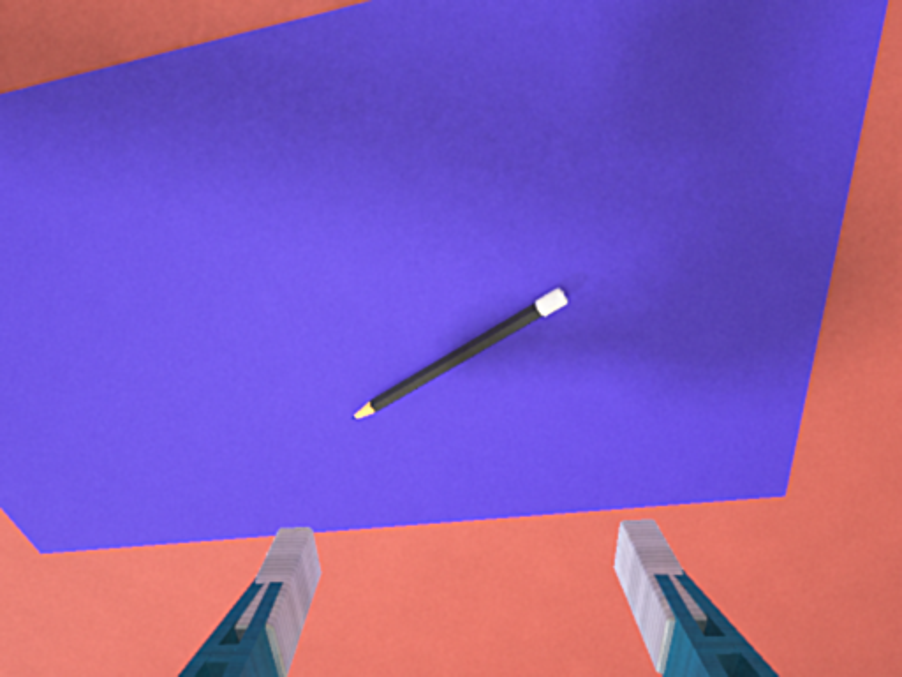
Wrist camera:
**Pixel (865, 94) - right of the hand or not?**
Yep

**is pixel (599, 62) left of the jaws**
Nope

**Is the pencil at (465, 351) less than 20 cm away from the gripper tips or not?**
Yep

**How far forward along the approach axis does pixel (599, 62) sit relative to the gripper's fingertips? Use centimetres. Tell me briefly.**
10.8 cm from the fingertips.

